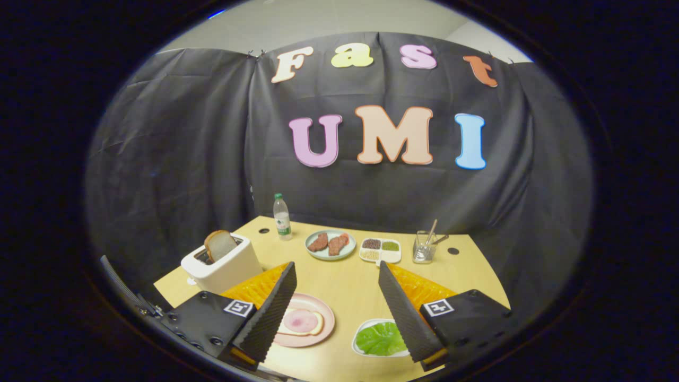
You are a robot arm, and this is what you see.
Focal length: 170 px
I want to know how far the white divided dish at (380, 250) is from the camera. Answer in inches. Roughly is fine. Digits only.
=> 25
What's the distance to the spot at pixel (397, 199) from the camera position in inches? Roughly is fine. Digits only.
=> 33
How much more distant from the viewpoint is the spot at pixel (353, 310) than the white toaster at (225, 268) in inches? Roughly is fine. Digits only.
=> 2
What depth does the camera see the pale green plate at (330, 253) at in inches? Roughly is fine. Digits only.
=> 24
Between the white toaster at (225, 268) and the pink plate at (324, 312), what's the distance in inches? Roughly is fine. Digits only.
=> 11
Estimate depth: the pink plate at (324, 312). Answer in inches. Roughly is fine. Digits only.
=> 14
dist the pale green plate at (330, 253) to the white divided dish at (380, 250) in inches? Roughly is fine. Digits only.
=> 8
